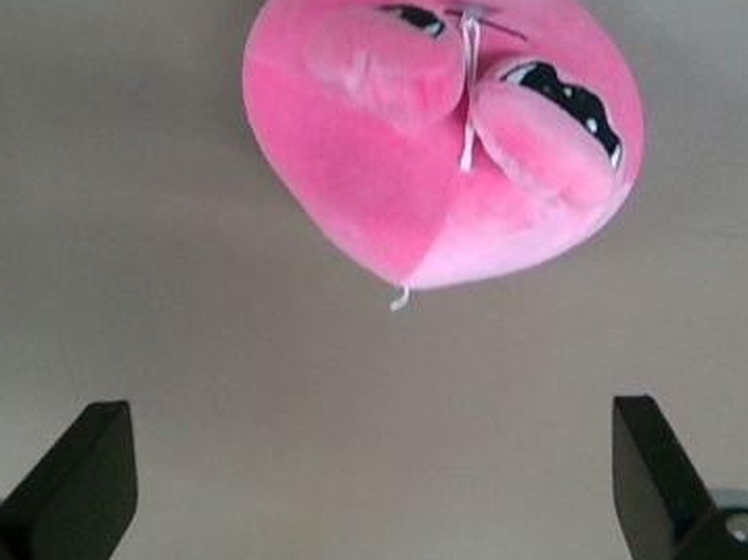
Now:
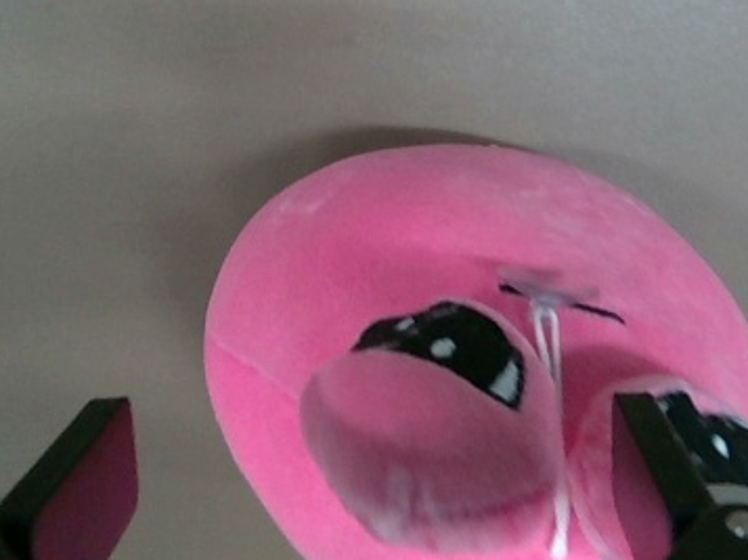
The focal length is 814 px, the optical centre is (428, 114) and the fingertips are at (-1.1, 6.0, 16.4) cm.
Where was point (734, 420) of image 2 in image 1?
[585, 89]
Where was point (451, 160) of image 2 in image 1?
out of view
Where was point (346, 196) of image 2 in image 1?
out of view
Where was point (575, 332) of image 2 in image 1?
[490, 39]
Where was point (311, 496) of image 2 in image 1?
[309, 137]
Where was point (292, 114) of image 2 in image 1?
out of view
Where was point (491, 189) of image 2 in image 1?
out of view
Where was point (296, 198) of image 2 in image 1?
out of view
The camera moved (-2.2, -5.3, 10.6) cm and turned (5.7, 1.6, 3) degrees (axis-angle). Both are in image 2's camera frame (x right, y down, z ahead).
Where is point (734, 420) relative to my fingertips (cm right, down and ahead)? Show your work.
Match in image 1: (585, 89)
Lens distortion: small
Without the rotation = (585, 89) rotated by (-5.7, -1.6, -3) degrees = (562, 162)
Shift in y = 162 − 420 = -258 px
Pixels from centre = 162 − 114 = 48 px
Depth = (focal length × move down − pixels from centre × move ahead) / shift = (814 × (-5.3) − 48 × 10.6) / (-258) = (-4314.2 − 508.8) / (-258) = -4823 / (-258) = 18.7 cm
Right of the camera = (x − centre x) × depth / focal length = (734 − 428) × 18.7 / 814 = 7.0 cm
Down from the camera = (y − centre y) × depth / focal length = (420 − 114) × 18.7 / 814 = 7.0 cm
From the fingertips = (right, down, depth) − fingertips = (7.0, 7.0, 18.7) − (-1.1, 6.0, 16.4) = (8.1, 1.0, 2.3) cm
If I closed now, would that point be between the fingertips? no
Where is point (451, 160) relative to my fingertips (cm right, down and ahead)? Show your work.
Match in image 1: out of view, so can't triangulate
Depth by eye ≈ 29.2 cm
Right of the camera = (x − centre x) × depth / focal length = (451 − 428) × 29.2 / 814 = 0.8 cm
Down from the camera = (y − centre y) × depth / focal length = (160 − 114) × 29.2 / 814 = 1.7 cm
From the fingertips = (right, down, depth) − fingertips = (0.8, 1.7, 29.2) − (-1.1, 6.0, 16.4) = (1.9, -4.3, 12.8) cm
If I closed now, would that point be between the fingertips? no
